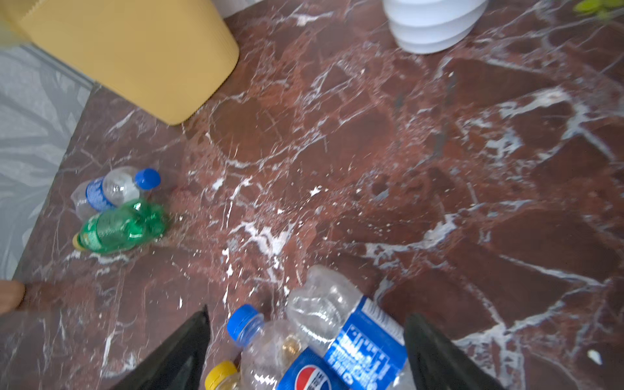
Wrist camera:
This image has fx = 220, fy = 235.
Prompt: To tow the green bottle near (117, 229) toward the nearer side edge of the picture, do you pull it left?
Response: Yes

Prompt: Which way should the camera pan to bring the green bottle near (117, 229) to the middle of the frame: right or left?
Response: Left

Prompt: Which way, right or left, would I slide the gripper in a photo edit to move it away from the blue-capped bottle near (111, 189)?
Response: Right

